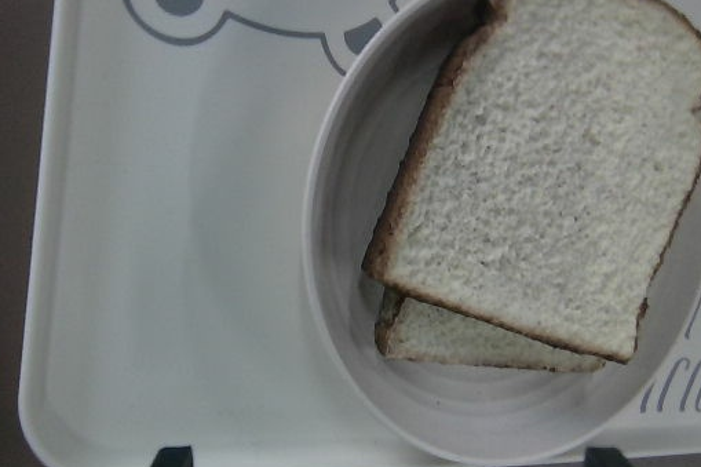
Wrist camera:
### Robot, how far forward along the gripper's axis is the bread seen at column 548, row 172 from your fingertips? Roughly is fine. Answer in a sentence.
For the fingertips to be even with the bread seen at column 548, row 172, the arm must advance 3 inches.

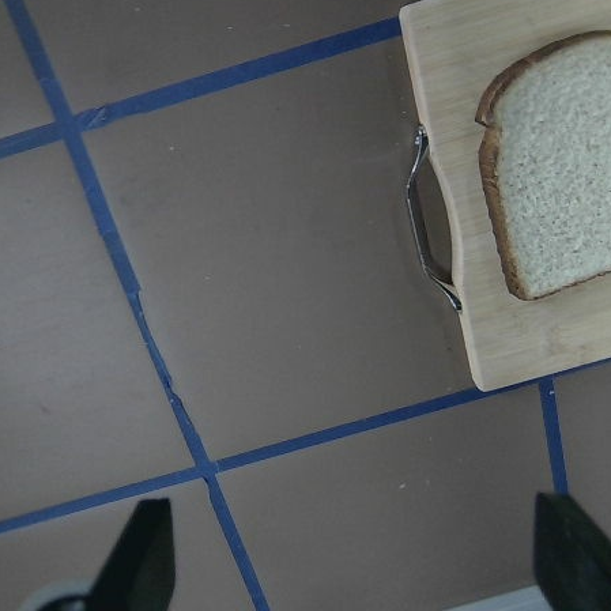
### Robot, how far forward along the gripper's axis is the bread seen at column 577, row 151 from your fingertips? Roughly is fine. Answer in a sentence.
For the fingertips to be even with the bread seen at column 577, row 151, the arm must advance 8 inches.

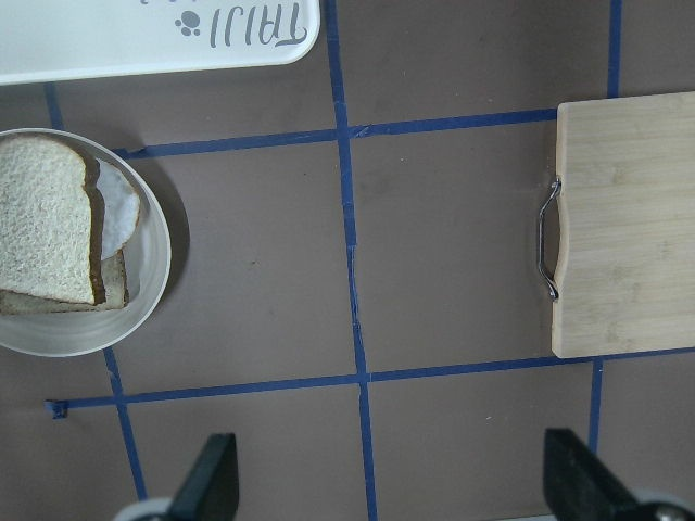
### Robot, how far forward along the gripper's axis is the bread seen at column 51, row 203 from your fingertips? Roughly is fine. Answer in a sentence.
For the fingertips to be even with the bread seen at column 51, row 203, the arm must advance 10 inches.

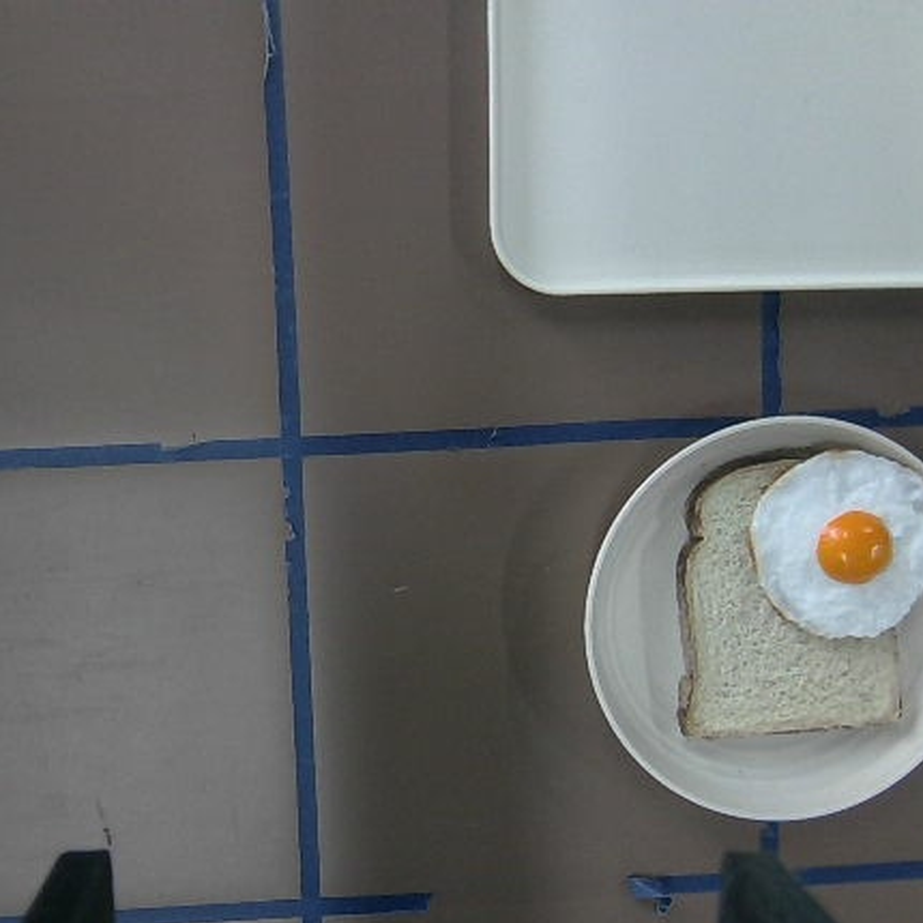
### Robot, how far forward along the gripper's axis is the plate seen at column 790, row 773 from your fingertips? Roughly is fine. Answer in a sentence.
For the fingertips to be even with the plate seen at column 790, row 773, the arm must advance 13 inches.

